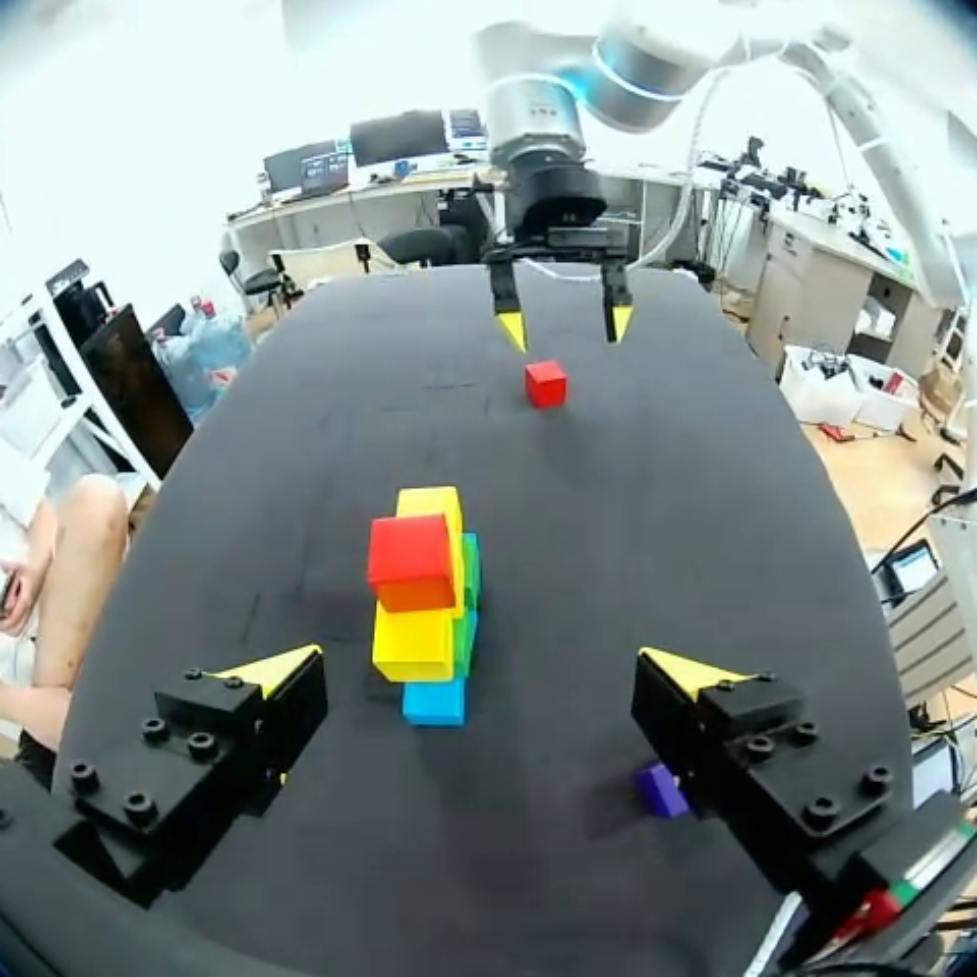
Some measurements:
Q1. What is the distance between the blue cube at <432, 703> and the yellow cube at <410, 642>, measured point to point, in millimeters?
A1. 62 mm

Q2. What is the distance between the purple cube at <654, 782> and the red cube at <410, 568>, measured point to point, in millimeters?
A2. 165 mm

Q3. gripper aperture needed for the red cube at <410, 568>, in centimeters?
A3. 3.2 cm

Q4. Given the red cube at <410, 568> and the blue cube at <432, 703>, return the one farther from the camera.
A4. the blue cube

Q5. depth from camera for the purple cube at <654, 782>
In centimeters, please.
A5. 16.9 cm

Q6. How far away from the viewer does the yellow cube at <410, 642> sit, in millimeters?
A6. 167 mm

